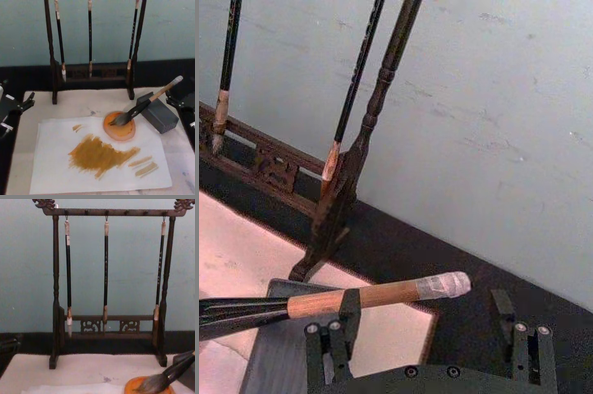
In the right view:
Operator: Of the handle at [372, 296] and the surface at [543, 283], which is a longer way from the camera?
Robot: The surface at [543, 283]
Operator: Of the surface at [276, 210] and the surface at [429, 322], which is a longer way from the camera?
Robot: The surface at [276, 210]
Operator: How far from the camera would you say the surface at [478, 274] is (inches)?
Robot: ~16.9 in
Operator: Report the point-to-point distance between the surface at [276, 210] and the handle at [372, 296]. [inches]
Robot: ~9.3 in
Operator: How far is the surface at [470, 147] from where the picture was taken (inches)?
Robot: ~16.5 in
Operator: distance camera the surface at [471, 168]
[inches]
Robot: ~16.9 in
